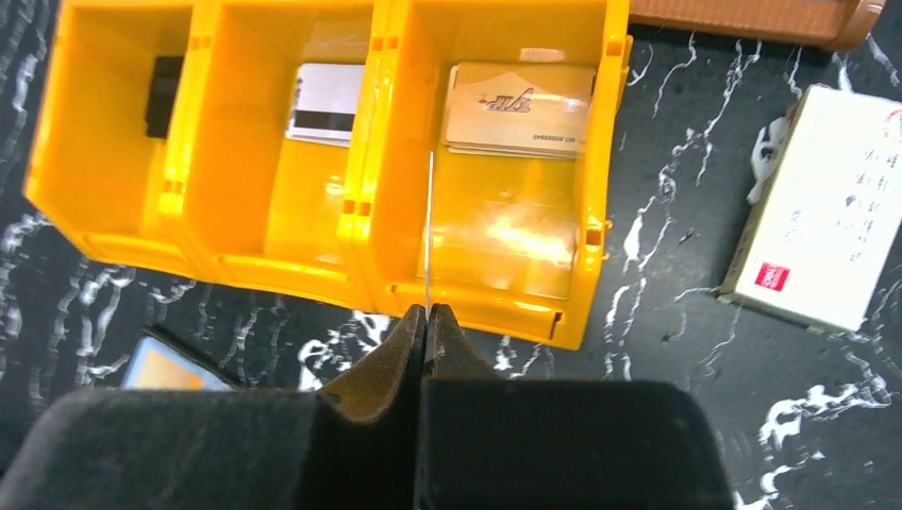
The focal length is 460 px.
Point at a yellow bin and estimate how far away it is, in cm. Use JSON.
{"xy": [518, 206], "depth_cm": 29.3}
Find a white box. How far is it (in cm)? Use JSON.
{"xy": [816, 241], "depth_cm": 22.1}
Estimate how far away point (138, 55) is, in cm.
34.7
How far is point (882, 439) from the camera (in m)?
0.236
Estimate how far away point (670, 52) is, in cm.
27.8
